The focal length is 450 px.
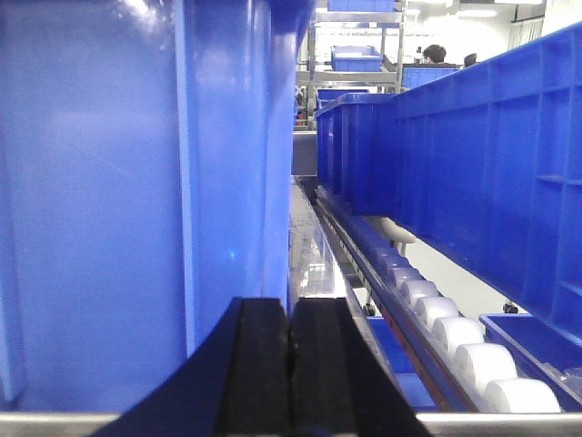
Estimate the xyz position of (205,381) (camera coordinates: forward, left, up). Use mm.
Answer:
(75, 13, -31)

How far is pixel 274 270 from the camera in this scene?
0.209 m

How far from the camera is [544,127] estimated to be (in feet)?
0.895

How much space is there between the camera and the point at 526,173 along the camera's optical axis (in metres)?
0.301

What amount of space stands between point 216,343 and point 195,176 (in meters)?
0.091

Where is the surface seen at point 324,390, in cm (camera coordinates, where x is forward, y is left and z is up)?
(7.4, -0.7, -3.2)

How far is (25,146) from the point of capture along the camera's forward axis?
0.574ft

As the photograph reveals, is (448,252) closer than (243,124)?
No

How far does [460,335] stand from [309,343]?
0.237 meters

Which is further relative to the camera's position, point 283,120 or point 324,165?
point 324,165

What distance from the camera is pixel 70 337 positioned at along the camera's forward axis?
7.88 inches

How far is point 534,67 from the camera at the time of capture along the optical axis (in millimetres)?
280

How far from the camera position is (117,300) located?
0.627 feet

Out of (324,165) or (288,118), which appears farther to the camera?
(324,165)

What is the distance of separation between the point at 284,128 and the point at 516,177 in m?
0.202

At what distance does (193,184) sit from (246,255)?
4.6cm

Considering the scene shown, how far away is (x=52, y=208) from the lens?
17.4 centimetres

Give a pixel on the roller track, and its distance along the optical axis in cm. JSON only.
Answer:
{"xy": [455, 341], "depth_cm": 28.7}
